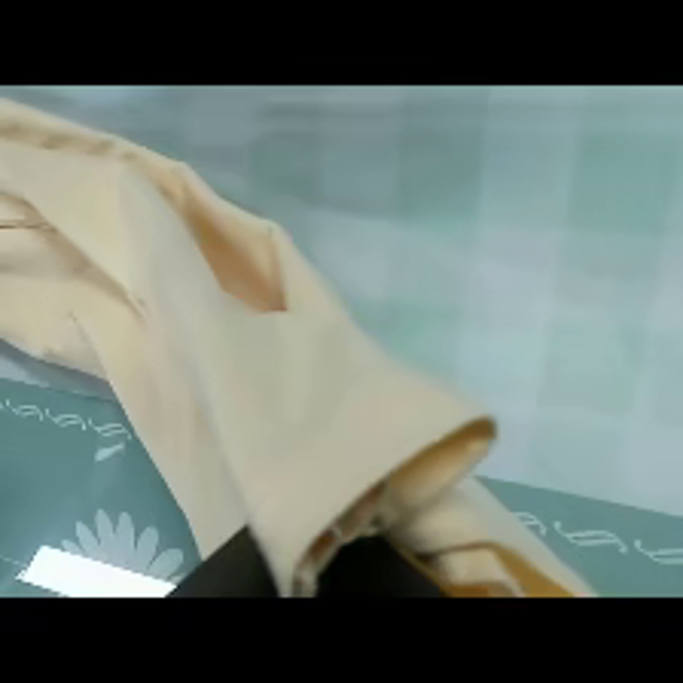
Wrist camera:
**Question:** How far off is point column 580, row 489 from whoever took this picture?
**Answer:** Roughly 32.0 cm from the viewpoint.

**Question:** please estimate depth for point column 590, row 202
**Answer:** Roughly 29.7 cm from the viewpoint.

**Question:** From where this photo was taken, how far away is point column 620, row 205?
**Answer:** Roughly 29.3 cm.

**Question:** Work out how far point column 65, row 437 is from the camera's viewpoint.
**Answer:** The camera is 45.3 cm from point column 65, row 437.

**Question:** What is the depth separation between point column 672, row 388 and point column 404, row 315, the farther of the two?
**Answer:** 4.5 cm more distance.

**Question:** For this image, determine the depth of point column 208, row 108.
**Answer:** 36.3 cm, roughly.

